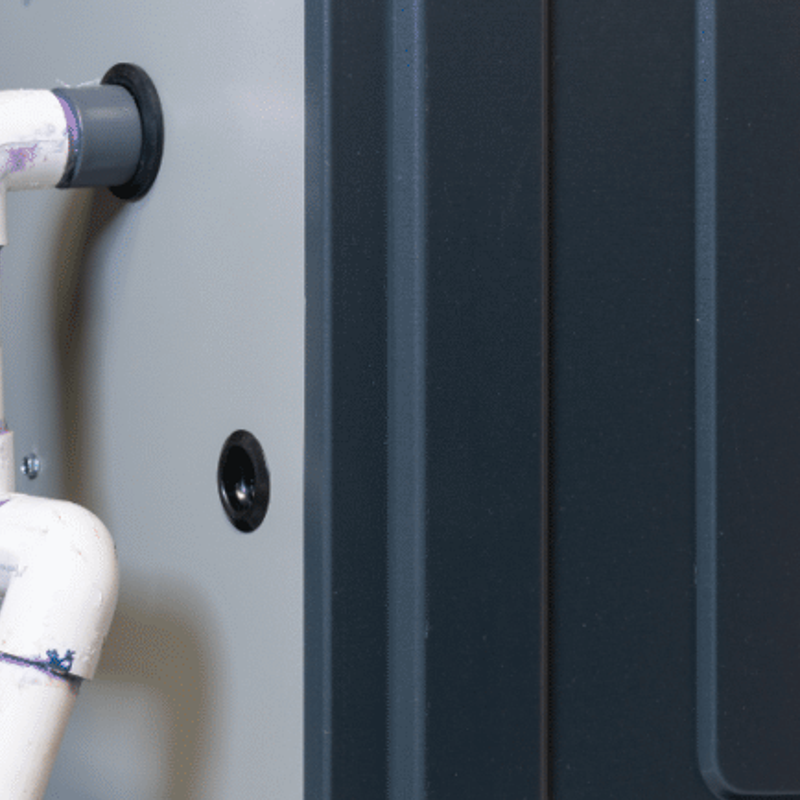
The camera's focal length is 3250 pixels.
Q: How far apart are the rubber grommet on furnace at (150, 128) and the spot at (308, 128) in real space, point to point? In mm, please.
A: About 98 mm.
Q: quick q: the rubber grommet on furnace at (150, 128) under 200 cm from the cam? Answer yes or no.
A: Yes.
